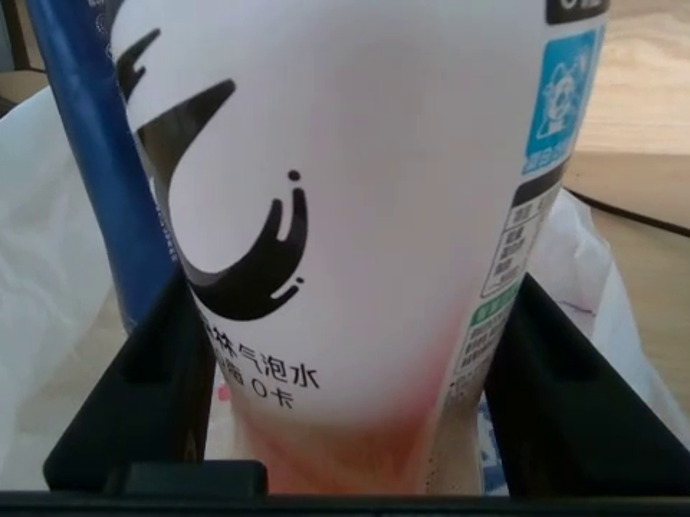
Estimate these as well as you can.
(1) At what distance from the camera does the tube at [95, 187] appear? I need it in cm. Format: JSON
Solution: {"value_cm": 14.2}
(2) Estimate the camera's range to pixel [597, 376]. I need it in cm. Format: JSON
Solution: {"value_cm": 8.4}
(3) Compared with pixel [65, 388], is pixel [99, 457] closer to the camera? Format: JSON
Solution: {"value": true}
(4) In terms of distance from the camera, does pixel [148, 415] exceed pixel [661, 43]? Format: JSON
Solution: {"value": false}
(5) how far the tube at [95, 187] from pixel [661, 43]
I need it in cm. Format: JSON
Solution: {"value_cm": 43.5}
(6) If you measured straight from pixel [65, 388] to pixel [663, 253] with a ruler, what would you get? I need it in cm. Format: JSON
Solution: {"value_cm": 34.2}
